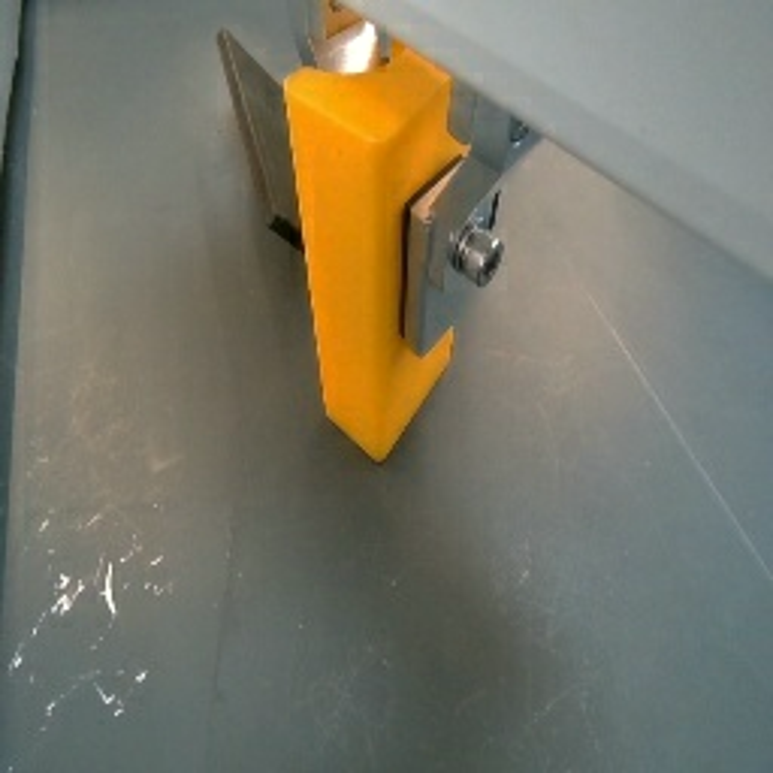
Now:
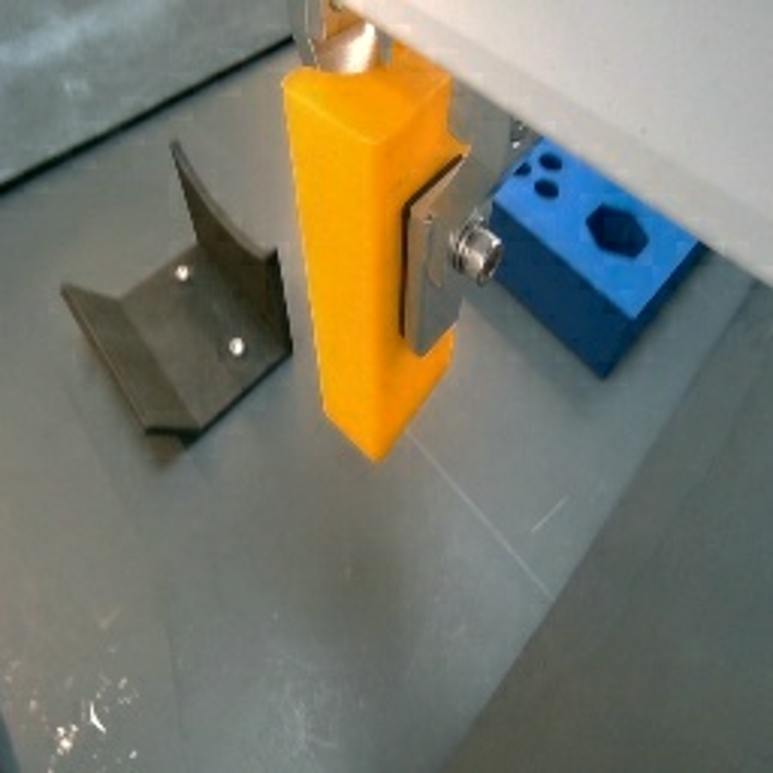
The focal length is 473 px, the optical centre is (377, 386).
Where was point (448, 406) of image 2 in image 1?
[734, 389]
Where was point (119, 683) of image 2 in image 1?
[152, 558]
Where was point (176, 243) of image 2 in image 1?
hidden
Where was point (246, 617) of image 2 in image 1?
[349, 559]
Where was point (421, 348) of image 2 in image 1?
moved
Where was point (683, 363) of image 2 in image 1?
out of view
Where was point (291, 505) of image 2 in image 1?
[451, 427]
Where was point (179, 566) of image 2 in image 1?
[273, 437]
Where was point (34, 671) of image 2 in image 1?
[59, 482]
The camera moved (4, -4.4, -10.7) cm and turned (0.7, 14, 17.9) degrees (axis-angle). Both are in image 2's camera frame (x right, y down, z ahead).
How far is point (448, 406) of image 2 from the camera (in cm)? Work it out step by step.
In image 1: (734, 389)
Lens distortion: small
Without the rotation = (734, 389) rotated by (-0.7, -14, -17.9) degrees = (567, 315)
Shift in x = 567 − 448 = 119 px
Pixels from centre = 567 − 377 = 190 px
Depth = (focal length × move right − pixels from centre × move ahead) ÷ shift = (473 × 4 − 190 × (-10.7)) ÷ 119 = (1892 − (-2033)) ÷ 119 = 3925 ÷ 119 = 33.0 cm
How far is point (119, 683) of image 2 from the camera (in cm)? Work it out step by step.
In image 1: (152, 558)
Lens distortion: small, but non-square pixels can throw off triangulation
Depth ≈ 24.6 cm
